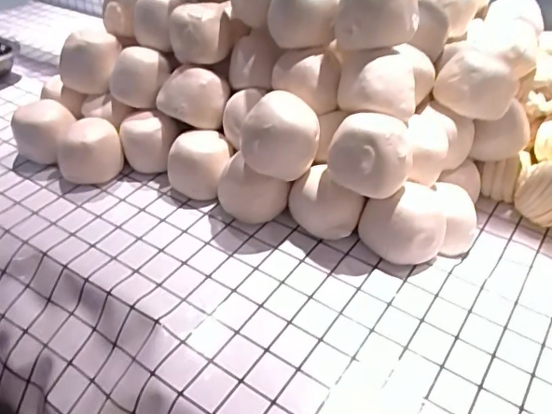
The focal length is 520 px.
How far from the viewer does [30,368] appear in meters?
0.56

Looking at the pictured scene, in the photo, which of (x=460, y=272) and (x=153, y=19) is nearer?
(x=460, y=272)

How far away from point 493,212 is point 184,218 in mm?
423

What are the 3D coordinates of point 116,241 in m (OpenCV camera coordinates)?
(-0.197, 0.042, 0.637)

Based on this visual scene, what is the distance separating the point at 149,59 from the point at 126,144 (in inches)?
5.00

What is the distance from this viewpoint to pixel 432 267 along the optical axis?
0.59 metres

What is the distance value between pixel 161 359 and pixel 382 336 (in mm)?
217

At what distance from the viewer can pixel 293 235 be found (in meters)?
0.63

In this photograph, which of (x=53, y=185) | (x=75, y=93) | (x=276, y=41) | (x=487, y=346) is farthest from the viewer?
(x=75, y=93)

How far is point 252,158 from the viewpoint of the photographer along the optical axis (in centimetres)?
59.5

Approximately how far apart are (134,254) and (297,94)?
27.2cm

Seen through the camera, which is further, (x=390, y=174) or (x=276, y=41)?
(x=276, y=41)

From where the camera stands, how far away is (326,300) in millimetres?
557

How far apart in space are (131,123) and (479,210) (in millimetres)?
494

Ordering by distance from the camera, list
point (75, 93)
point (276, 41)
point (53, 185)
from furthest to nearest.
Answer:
point (75, 93)
point (53, 185)
point (276, 41)

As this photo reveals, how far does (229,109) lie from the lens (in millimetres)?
674

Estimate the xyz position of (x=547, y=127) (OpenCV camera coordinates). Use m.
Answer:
(0.398, -0.117, 0.776)

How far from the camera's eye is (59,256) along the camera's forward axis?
24.30 inches

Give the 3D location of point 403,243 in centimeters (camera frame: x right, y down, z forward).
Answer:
(13.9, 4.0, 57.3)

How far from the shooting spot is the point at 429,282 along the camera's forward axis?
22.42 inches

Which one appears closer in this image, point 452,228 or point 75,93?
point 452,228

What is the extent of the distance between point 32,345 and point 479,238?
55.8 centimetres

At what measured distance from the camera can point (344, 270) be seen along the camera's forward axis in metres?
0.59
